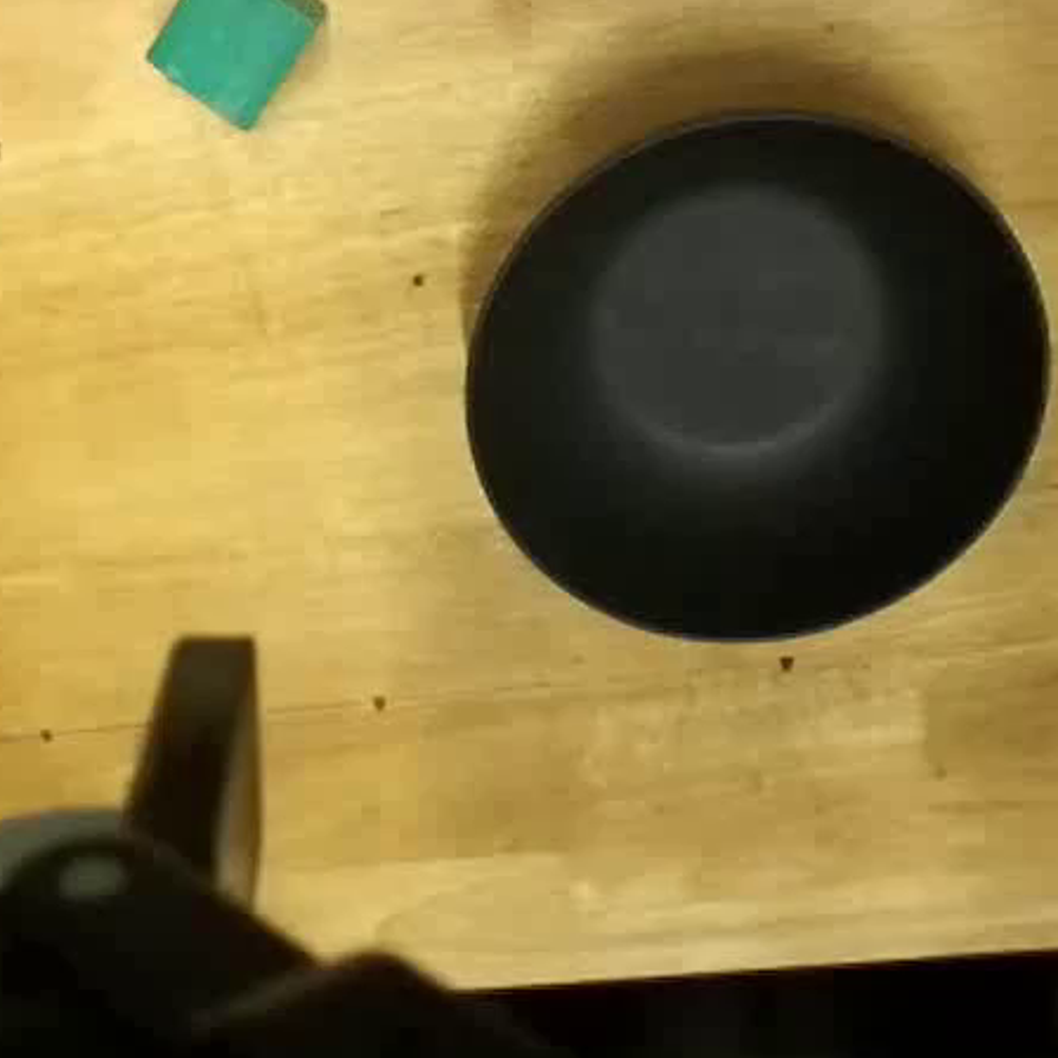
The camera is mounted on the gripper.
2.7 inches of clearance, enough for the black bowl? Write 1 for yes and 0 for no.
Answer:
0
